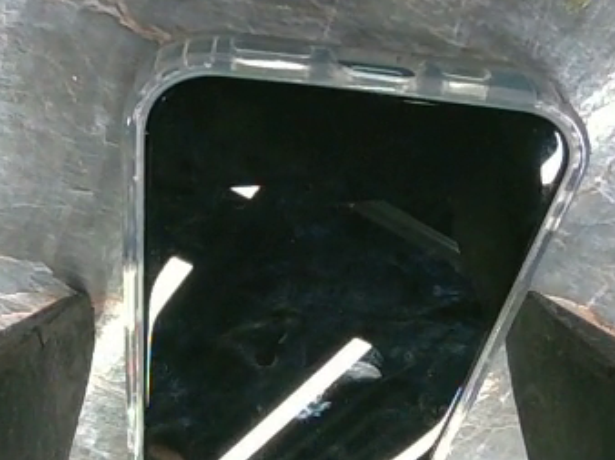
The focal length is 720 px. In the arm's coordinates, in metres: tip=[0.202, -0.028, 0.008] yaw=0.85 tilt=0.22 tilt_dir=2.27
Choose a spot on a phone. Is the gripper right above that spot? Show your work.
Phone: at (344, 211)
Where the gripper would land: (297, 311)
Gap right in the image ≈ 0.008 m
Gap up in the image ≈ 0.033 m
Image right, in the arm's axes = (cos(yaw), sin(yaw)) = (cos(0.85), sin(0.85)) = (0.660, 0.751)
Image up, in the arm's axes = (-sin(yaw), cos(yaw)) = (-0.751, 0.660)
Move = gap right × image right + gap up × image up = 0.008 × (0.660, 0.751) + 0.033 × (-0.751, 0.660) = (-0.020, 0.028) m
Goal = tip + move = (0.202, -0.028) + (-0.020, 0.028) = (0.182, 0.000) m
Length of the move = √((-0.020)² + 0.028²) = 0.034 m
Lined up (within 0.02 m)? 0.034 ≥ 0.02, so no
